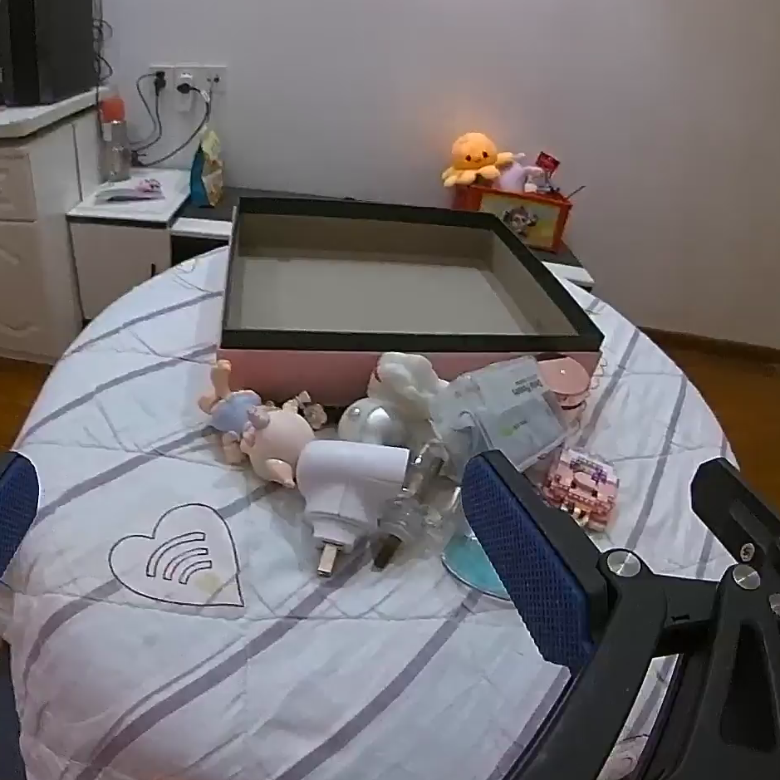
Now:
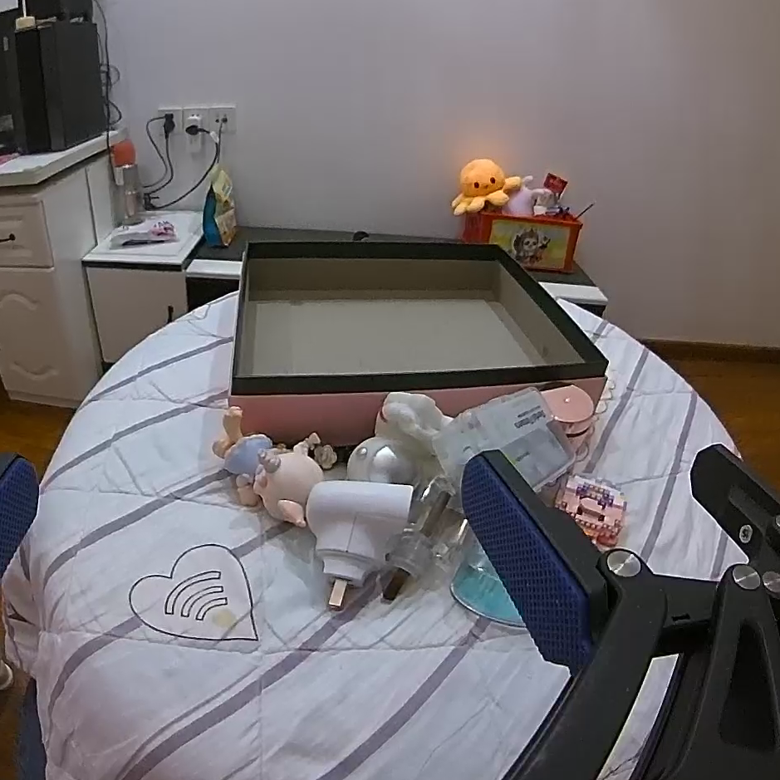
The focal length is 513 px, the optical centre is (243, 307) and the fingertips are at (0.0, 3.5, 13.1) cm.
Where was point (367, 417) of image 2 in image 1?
[360, 377]
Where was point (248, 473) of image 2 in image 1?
[236, 430]
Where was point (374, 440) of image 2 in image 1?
[367, 401]
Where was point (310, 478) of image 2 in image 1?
[300, 437]
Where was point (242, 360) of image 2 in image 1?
[232, 312]
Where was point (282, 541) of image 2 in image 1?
[269, 502]
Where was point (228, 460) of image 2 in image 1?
[215, 416]
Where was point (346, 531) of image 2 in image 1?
[338, 493]
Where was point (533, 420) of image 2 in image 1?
[530, 389]
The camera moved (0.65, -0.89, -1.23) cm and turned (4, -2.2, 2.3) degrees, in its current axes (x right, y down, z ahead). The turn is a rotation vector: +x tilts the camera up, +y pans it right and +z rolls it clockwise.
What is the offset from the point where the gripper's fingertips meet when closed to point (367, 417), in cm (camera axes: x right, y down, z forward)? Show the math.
Match in image 1: (360, 377)
Lens distortion: too large to triangulate
Depth ≈ 32.8 cm
Right of the camera ≈ 8.2 cm
Down from the camera ≈ 7.3 cm
From the fingertips = (right, down, depth) − fingertips = (8.2, 7.3, 32.8) − (0.0, 3.5, 13.1) = (8.2, 3.8, 19.7) cm
Between the fingers? no
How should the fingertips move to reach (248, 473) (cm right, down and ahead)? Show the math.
Match in image 1: (236, 430)
Lens distortion: too large to triangulate
Depth ≈ 29.9 cm
Right of the camera ≈ 0.3 cm
Down from the camera ≈ 10.1 cm
From the fingertips = (right, down, depth) − fingertips = (0.3, 10.1, 29.9) − (0.0, 3.5, 13.1) = (0.3, 6.6, 16.8) cm
Between the fingers? no
